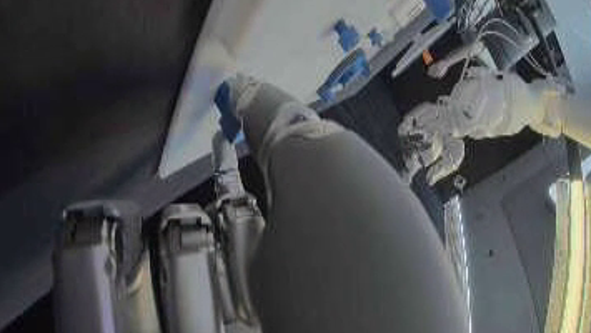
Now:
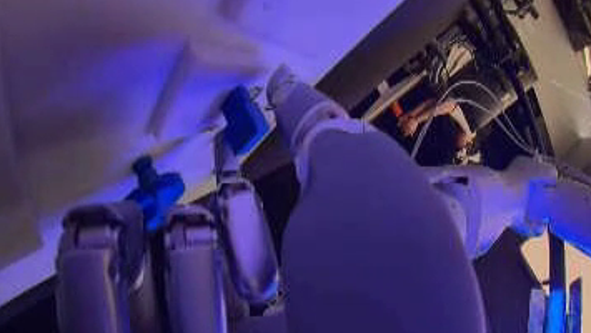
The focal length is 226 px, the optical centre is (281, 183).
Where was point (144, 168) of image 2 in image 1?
[375, 33]
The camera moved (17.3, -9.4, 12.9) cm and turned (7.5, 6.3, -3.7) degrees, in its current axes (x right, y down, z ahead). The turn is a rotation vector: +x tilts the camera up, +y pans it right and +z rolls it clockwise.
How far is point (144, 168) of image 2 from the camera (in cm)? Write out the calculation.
In image 1: (375, 33)
Lens distortion: too large to triangulate
Depth ≈ 12.3 cm
